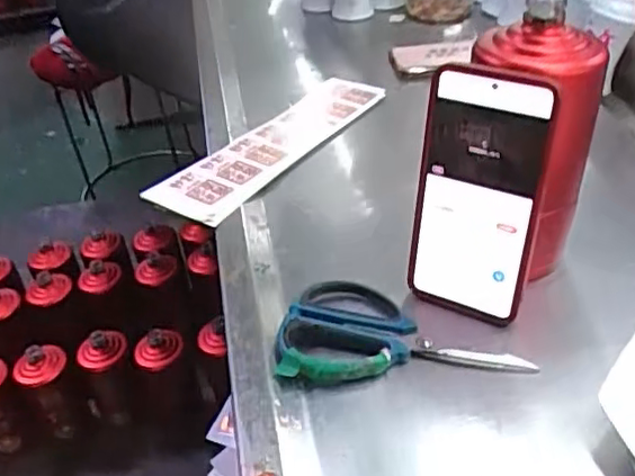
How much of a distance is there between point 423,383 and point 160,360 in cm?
69.7

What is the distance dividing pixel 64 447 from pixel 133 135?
1196 mm

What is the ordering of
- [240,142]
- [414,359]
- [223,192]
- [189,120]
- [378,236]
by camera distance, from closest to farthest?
[414,359] < [223,192] < [240,142] < [378,236] < [189,120]

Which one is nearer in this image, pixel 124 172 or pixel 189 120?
pixel 189 120

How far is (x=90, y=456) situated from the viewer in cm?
110.4

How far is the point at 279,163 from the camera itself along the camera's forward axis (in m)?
0.675

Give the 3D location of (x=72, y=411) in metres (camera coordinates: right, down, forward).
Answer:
(-0.392, 0.278, 1.119)

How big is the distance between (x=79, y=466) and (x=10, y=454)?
111mm

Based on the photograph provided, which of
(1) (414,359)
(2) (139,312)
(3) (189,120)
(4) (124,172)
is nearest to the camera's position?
(1) (414,359)

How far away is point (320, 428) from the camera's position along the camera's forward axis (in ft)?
1.386

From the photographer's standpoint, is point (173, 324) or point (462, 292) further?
point (173, 324)

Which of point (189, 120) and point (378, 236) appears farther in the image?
point (189, 120)

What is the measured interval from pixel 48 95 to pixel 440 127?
1899 millimetres

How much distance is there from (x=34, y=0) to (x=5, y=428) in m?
1.853

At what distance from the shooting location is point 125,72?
1.523 meters

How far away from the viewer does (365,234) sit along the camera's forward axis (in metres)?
1.446

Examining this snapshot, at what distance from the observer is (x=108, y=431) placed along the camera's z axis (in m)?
1.126

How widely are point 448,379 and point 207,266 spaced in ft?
2.756

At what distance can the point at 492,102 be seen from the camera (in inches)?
17.29

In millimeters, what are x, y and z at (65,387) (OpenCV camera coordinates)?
(-403, 240, 1120)

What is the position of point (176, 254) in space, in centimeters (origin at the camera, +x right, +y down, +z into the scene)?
(-25.7, 3.1, 126.9)

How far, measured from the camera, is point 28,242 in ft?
5.033

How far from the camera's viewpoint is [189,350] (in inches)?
45.58
